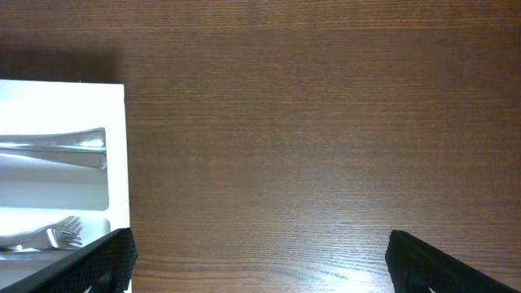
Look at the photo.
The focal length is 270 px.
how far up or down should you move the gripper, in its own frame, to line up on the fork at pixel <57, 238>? It's 14 cm down in the gripper's frame.
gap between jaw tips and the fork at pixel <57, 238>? I estimate 30 cm.
